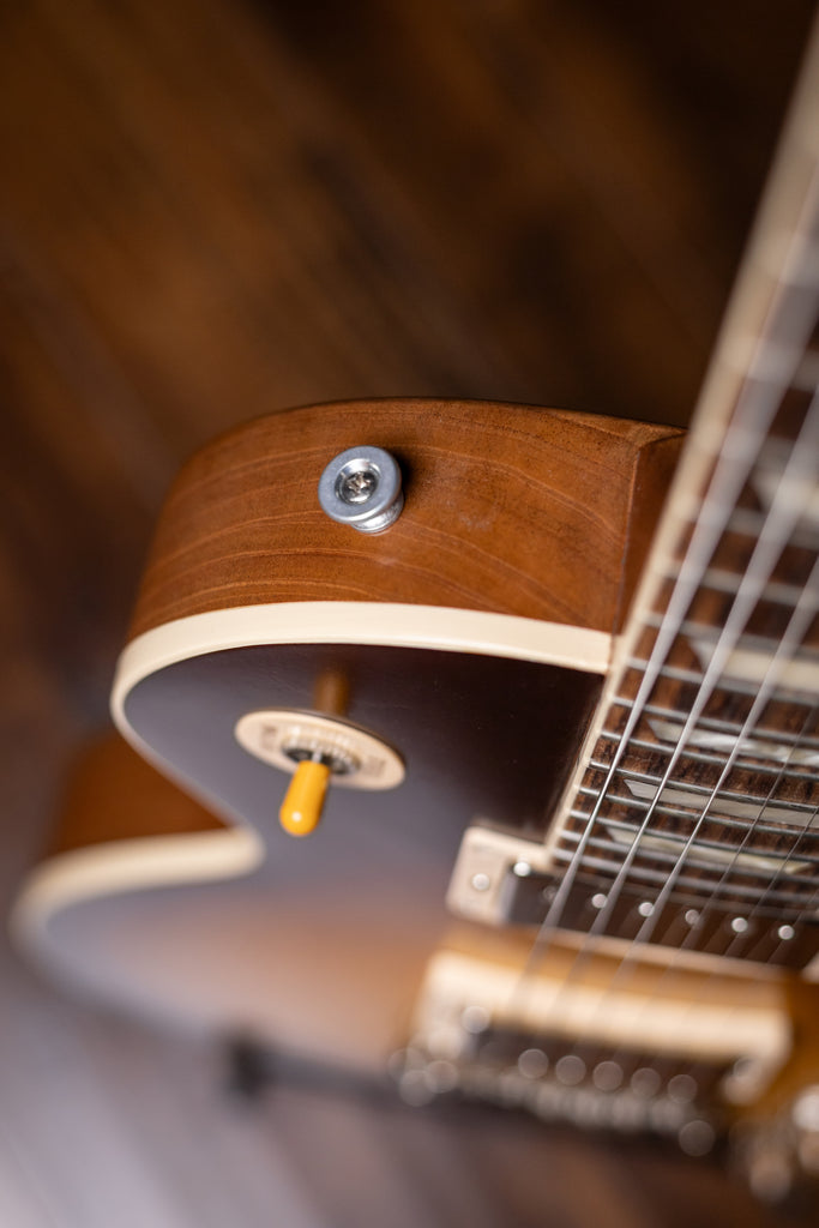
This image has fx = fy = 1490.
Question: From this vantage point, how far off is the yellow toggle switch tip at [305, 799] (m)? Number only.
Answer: 0.289

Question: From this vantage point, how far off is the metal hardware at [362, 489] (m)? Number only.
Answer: 0.262

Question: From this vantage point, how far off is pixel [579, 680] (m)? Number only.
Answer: 0.263

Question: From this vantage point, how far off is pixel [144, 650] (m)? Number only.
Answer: 0.286

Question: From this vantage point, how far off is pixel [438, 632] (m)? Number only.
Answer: 0.260

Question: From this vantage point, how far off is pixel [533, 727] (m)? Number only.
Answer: 0.281

